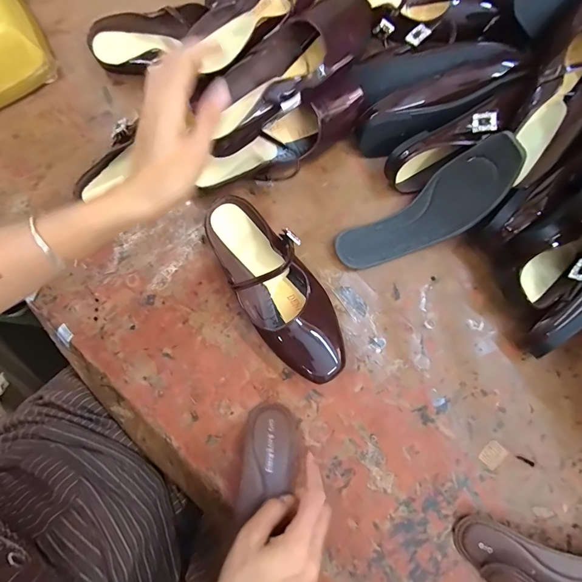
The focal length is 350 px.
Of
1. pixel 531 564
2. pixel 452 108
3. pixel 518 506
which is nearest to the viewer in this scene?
pixel 531 564

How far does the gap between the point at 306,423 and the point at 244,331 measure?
0.126 m

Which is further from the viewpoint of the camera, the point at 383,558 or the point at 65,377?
the point at 65,377

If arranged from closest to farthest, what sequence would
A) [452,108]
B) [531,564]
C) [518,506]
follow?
[531,564], [518,506], [452,108]

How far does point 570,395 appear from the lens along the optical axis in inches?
15.88

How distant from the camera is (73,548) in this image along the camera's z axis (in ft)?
1.041

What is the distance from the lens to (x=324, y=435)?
39.0 centimetres

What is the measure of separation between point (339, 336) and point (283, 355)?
0.066 m

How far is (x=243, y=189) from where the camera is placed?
17.58 inches

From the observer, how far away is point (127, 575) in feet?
1.092

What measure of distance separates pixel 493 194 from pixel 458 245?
0.074 meters

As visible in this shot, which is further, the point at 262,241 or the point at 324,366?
the point at 262,241

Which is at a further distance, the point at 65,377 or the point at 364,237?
the point at 65,377

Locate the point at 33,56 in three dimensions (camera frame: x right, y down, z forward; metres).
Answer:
(-0.328, -0.299, 0.448)

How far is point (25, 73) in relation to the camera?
0.457 meters

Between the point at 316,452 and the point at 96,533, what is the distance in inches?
8.81

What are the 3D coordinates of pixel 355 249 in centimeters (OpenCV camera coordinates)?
(7.9, -5.0, 42.8)

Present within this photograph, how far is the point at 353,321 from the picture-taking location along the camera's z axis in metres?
0.417

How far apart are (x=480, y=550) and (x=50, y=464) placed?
1.470 feet

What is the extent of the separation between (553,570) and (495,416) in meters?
0.141

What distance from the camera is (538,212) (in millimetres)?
368

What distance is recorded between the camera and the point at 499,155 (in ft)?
1.218

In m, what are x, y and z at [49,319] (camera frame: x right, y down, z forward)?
(-0.286, 0.034, 0.418)
